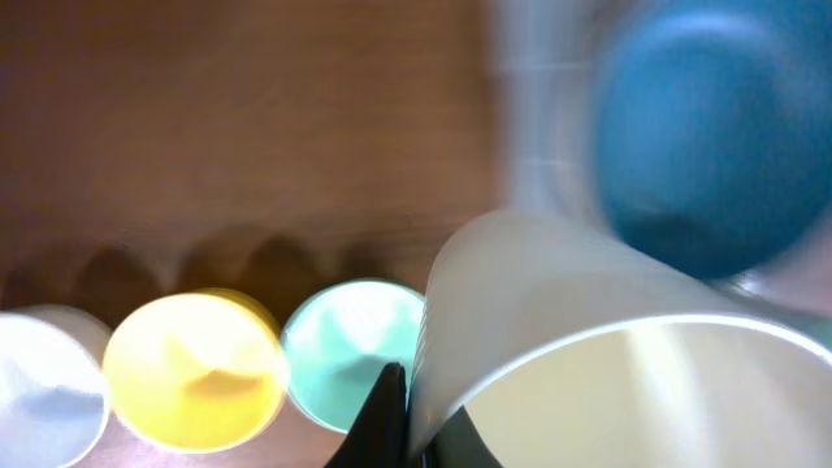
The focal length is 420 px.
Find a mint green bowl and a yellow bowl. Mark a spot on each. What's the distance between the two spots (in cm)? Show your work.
Mint green bowl: pixel (351, 332), depth ~ 32.1 cm
Yellow bowl: pixel (195, 359), depth ~ 31.6 cm
Gap across the image ~ 11.9 cm
Depth gap = 32.1 - 31.6 = 0.5 cm
Distance = sqrt(gap across the image**2 + depth gap**2) = sqrt(11.9**2 + 0.5**2) = 11.9 cm
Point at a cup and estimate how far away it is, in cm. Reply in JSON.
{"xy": [53, 398], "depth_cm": 31.1}
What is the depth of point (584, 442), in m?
0.125
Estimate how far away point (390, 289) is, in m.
0.298
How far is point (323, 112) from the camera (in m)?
0.287
